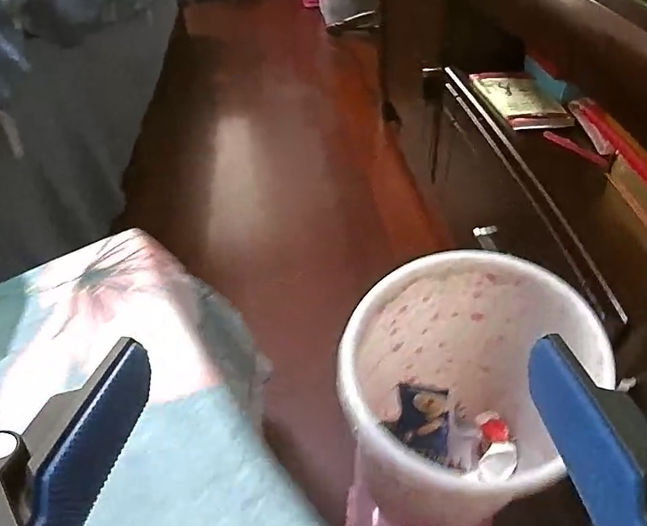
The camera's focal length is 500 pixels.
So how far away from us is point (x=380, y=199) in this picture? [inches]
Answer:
Approximately 46.8 in
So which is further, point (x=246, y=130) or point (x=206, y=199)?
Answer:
Point (x=246, y=130)
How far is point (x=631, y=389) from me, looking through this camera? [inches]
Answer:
Approximately 17.2 in
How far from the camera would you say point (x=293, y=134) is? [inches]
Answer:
Approximately 55.2 in
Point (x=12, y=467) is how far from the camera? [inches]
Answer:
Approximately 2.7 in
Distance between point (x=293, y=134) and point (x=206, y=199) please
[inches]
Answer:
Approximately 13.9 in
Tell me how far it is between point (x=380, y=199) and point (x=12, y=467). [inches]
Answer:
Approximately 45.4 in
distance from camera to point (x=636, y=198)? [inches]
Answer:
Approximately 21.9 in
